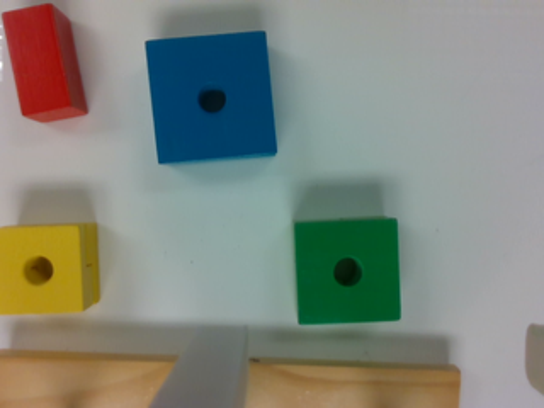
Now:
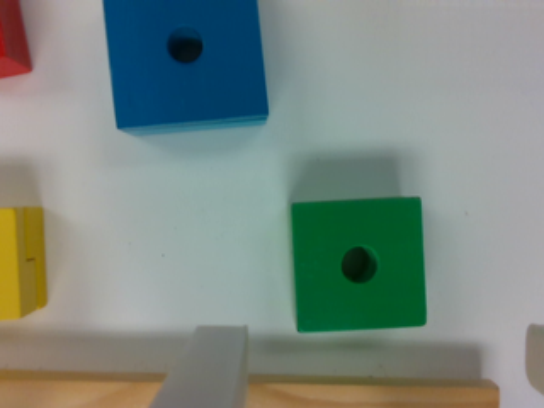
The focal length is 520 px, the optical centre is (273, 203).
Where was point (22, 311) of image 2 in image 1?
[84, 306]
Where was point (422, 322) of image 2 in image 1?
[397, 317]
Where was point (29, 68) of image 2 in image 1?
[86, 111]
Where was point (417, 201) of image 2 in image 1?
[394, 222]
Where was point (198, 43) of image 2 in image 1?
[221, 94]
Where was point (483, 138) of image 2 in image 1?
[451, 169]
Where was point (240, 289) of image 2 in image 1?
[253, 289]
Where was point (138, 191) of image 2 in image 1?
[172, 210]
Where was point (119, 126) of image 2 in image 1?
[160, 162]
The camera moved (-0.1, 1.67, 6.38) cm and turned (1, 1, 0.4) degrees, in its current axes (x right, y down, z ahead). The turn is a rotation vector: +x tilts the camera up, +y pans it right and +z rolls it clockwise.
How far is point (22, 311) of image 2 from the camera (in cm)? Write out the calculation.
In image 1: (84, 306)
Lens distortion: small
Corrected for the turn = (84, 306) rotated by (-1, -1, -0.4) degrees = (74, 318)
Shift in x = 74 − 22 = 52 px
Pixels from centre = 74 − 273 = -199 px
Depth = (focal length × move right − pixels from centre × move ahead) / shift = (520 × (-0.1) − (-199) × 6.38) / 52 = (-52 − (-1269.62)) / 52 = 1217.62 / 52 = 23.4 cm
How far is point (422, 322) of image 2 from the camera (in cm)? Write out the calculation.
In image 1: (397, 317)
Lens distortion: small
Corrected for the turn = (397, 317) rotated by (-1, -1, -0.4) degrees = (389, 325)
Shift in x = 389 − 422 = -33 px
Pixels from centre = 389 − 273 = 116 px
Depth = (focal length × move right − pixels from centre × move ahead) / shift = (520 × (-0.1) − 116 × 6.38) / (-33) = (-52 − 740.08) / (-33) = -792.08 / (-33) = 24.0 cm
